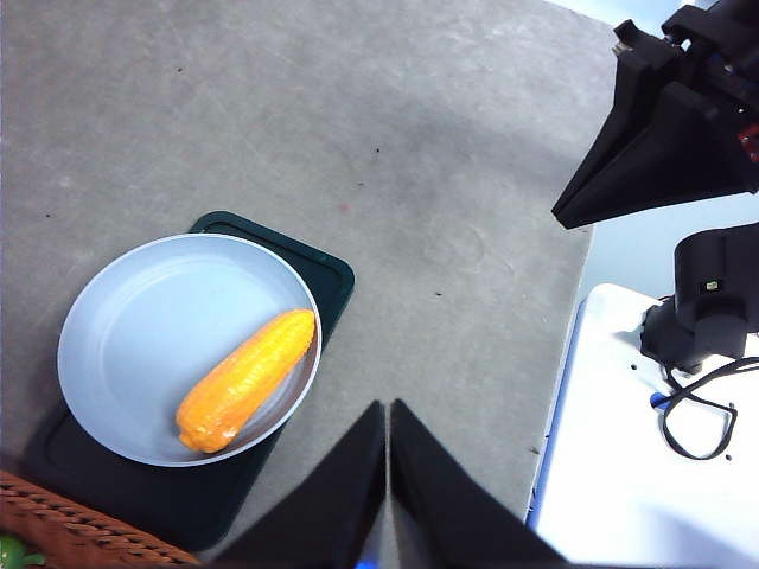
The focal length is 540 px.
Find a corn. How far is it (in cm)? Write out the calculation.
Position in the image: (228, 396)
Edges: (185, 445), (302, 309)
Size in the image = sqrt((302 - 185)^2 + (445 - 309)^2) = 179 px
Real size ≈ 13.6 cm
Depth = focal length * real size / size in the image = 540 * 13.6 / 179 = 41.0 cm
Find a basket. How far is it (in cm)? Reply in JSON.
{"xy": [75, 536], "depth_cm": 34.0}
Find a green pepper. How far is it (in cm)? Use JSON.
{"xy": [14, 550], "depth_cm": 34.1}
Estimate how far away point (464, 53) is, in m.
0.711
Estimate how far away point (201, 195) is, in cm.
54.8
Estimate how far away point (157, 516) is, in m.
0.396
